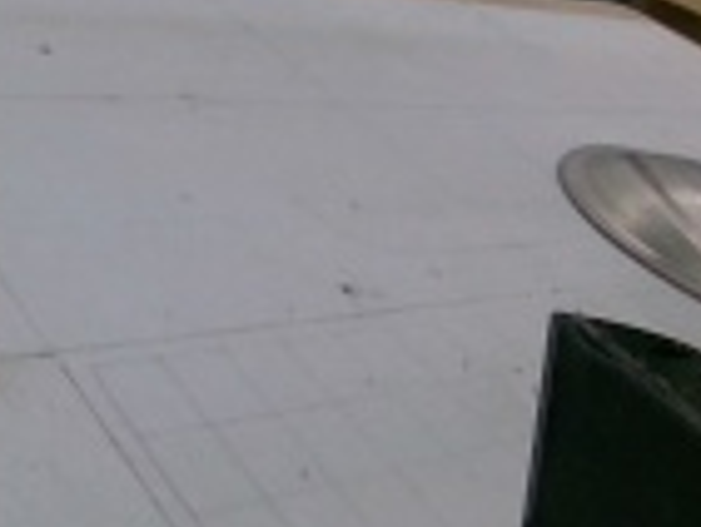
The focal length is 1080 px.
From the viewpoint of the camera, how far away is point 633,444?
0.313 feet

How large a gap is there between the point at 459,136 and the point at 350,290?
0.529 feet

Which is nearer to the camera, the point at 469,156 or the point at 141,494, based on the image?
the point at 141,494

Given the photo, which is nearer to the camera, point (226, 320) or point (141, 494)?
point (141, 494)

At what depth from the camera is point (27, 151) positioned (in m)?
0.320

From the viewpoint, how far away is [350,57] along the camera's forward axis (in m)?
0.506

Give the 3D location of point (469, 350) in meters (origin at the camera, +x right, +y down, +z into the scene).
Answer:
(0.032, 0.025, 0.324)

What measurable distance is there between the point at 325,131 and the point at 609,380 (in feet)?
1.086

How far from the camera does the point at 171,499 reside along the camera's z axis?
8.71 inches

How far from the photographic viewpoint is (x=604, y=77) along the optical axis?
632 millimetres

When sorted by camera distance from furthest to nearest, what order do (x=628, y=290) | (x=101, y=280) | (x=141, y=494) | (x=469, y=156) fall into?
1. (x=469, y=156)
2. (x=628, y=290)
3. (x=101, y=280)
4. (x=141, y=494)

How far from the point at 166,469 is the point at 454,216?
0.196m

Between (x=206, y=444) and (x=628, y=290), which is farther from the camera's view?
(x=628, y=290)

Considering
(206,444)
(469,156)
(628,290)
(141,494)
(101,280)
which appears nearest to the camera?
(141,494)

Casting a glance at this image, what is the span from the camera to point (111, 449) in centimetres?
22.6

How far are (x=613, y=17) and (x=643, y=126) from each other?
0.219 m

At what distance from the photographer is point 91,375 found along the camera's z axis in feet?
0.800

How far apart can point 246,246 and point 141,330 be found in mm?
64

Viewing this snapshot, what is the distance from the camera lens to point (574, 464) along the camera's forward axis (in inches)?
4.12

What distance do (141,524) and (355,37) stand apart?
0.367 meters

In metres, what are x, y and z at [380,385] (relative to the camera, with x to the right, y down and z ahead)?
(0.007, 0.032, 0.290)

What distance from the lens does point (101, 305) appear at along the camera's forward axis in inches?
10.61

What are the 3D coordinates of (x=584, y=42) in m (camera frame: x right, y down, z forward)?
(0.131, -0.129, 0.691)
